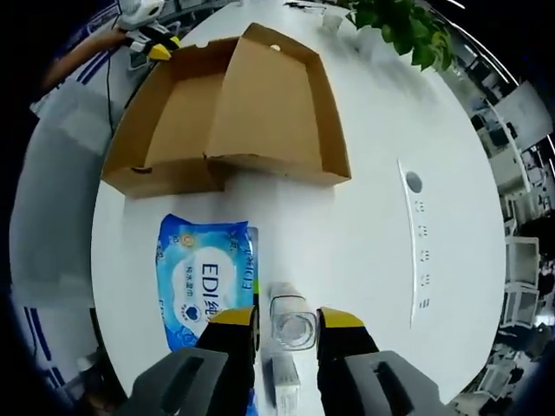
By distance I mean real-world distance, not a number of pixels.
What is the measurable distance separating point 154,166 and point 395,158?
0.350 meters

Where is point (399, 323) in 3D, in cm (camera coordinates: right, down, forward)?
(17.9, 16.0, 21.7)

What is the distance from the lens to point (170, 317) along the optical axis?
0.160m

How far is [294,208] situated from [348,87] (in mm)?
297

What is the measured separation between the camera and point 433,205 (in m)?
0.261

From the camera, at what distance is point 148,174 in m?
0.151

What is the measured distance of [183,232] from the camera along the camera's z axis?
0.176m

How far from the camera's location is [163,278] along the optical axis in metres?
0.170

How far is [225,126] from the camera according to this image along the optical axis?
157mm

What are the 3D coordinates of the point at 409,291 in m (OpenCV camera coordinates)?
(0.196, 0.110, 0.228)

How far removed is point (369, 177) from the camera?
0.254m

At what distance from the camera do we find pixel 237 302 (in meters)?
0.176

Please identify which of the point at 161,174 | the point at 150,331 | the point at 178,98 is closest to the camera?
the point at 161,174

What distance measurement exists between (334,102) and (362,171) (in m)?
0.112

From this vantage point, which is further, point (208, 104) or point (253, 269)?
point (208, 104)

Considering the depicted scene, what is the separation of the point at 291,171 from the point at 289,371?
22.1cm

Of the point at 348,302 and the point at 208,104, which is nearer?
the point at 348,302
